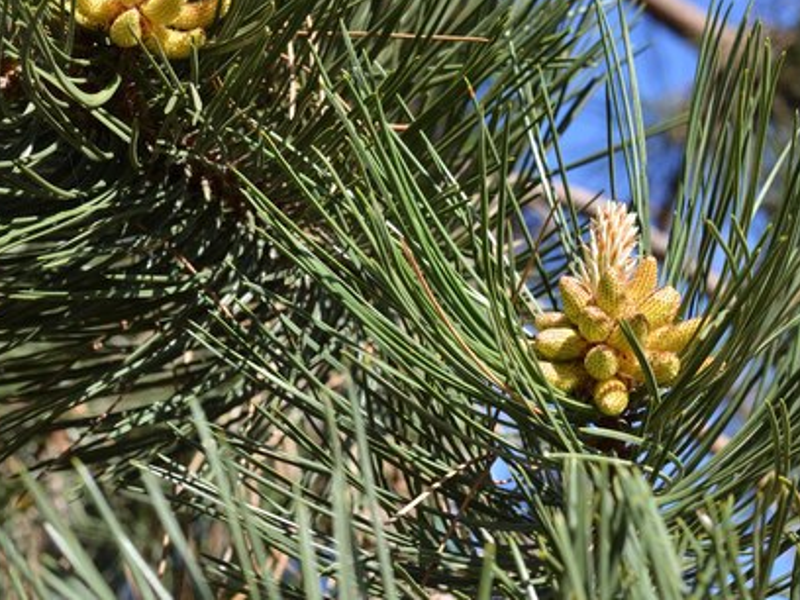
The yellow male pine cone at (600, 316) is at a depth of 55.5 cm.
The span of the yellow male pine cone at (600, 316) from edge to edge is 4.1 cm.
